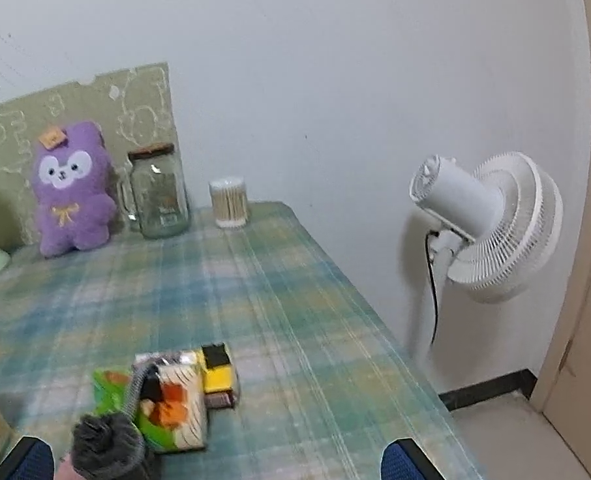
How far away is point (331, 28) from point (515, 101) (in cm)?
47.5

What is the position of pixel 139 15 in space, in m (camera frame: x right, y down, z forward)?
(-0.239, -0.406, 0.585)

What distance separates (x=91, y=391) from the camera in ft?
0.916

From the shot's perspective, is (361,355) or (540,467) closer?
(361,355)

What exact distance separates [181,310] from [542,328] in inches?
47.66

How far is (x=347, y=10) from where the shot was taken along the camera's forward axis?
0.677m

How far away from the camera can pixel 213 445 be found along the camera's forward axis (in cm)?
23.3

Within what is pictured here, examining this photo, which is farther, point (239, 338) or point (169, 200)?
point (169, 200)

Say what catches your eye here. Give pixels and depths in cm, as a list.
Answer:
- grey sock [113, 453]: 16.3 cm

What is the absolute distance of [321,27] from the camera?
676 mm

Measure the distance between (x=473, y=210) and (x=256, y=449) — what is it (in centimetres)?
56.9

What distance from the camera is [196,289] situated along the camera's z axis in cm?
43.7

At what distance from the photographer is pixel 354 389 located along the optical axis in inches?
11.15

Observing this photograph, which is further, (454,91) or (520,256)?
(454,91)

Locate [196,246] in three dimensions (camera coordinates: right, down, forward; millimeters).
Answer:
(-139, 8, 560)

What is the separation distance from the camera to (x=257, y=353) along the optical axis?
327mm

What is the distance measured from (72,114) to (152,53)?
175 millimetres

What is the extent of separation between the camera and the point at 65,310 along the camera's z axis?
40.8 cm
